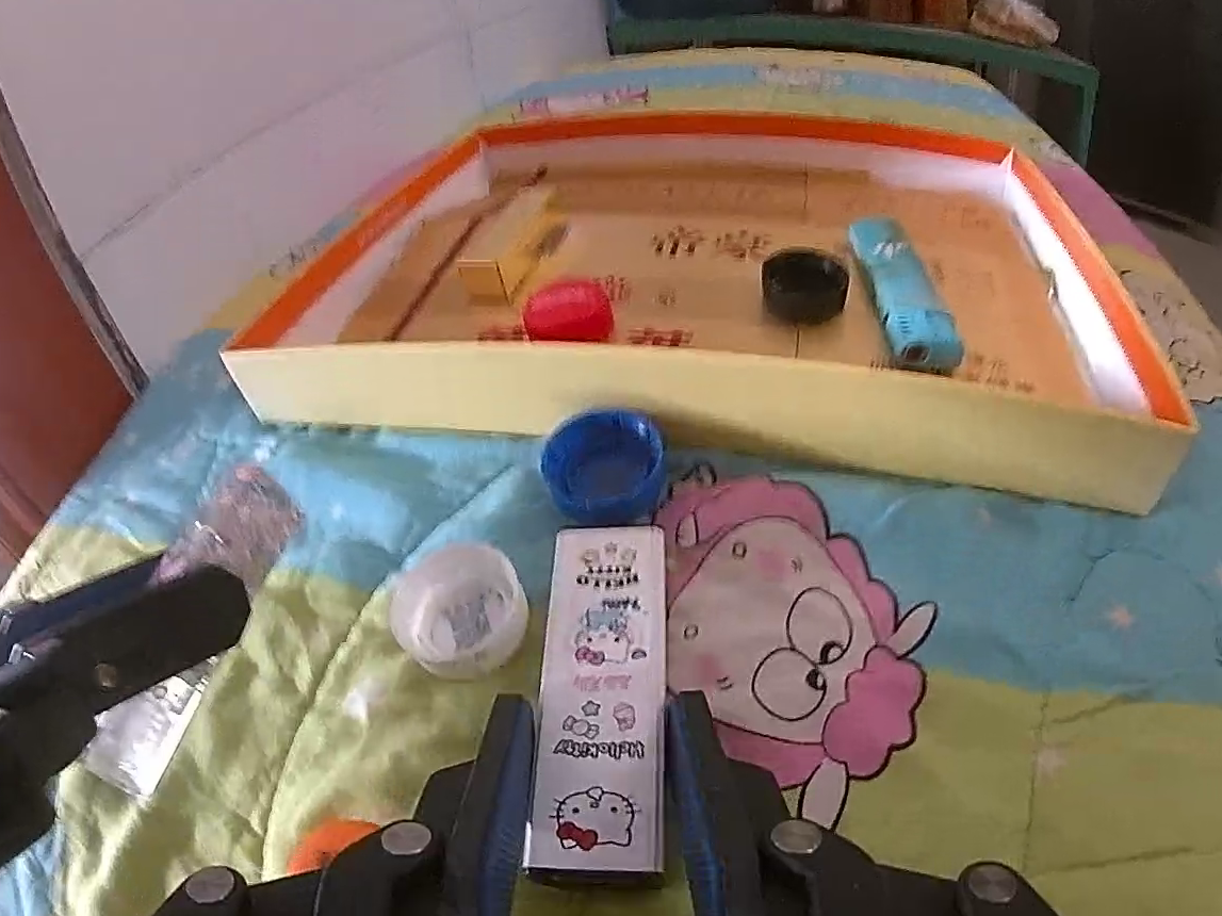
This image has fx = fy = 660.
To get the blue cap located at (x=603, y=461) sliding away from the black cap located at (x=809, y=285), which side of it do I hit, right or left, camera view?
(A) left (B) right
(B) right
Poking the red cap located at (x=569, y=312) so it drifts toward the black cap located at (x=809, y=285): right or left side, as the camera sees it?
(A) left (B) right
(A) left
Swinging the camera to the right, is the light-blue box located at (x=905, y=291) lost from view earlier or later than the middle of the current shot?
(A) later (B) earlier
(A) later
